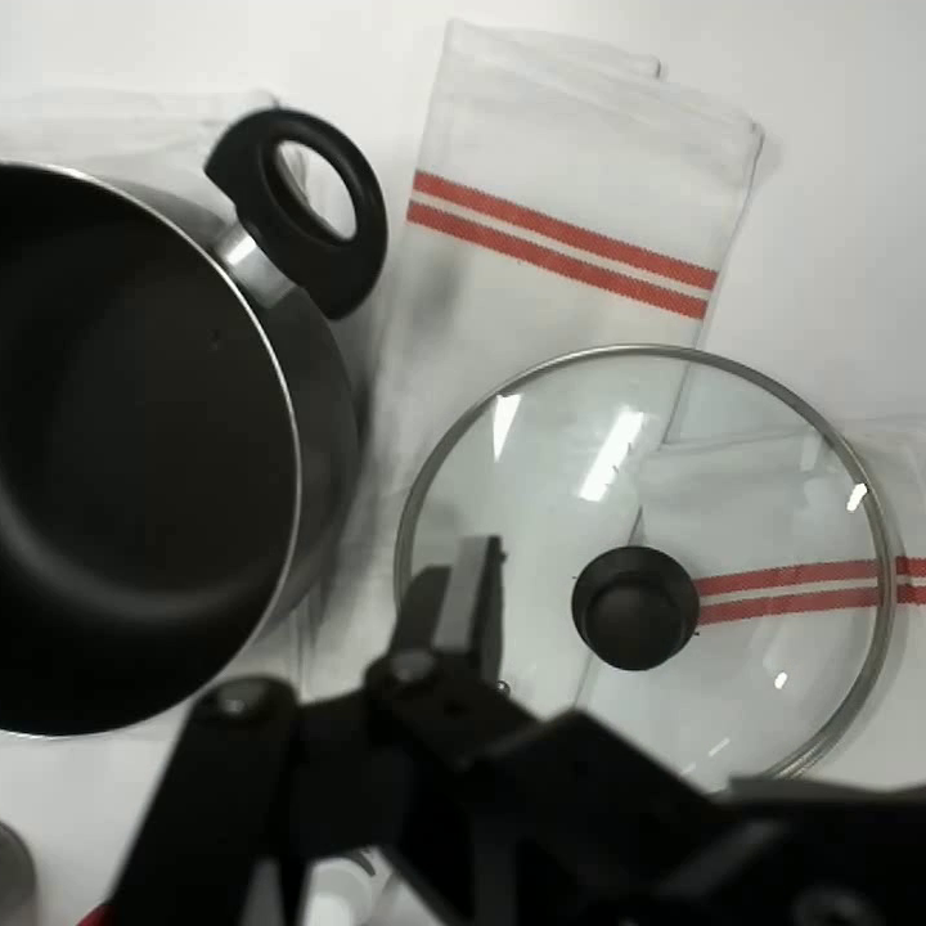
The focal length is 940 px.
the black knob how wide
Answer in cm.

5.8

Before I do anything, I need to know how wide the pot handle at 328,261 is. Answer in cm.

5.4

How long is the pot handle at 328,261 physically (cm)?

7.8

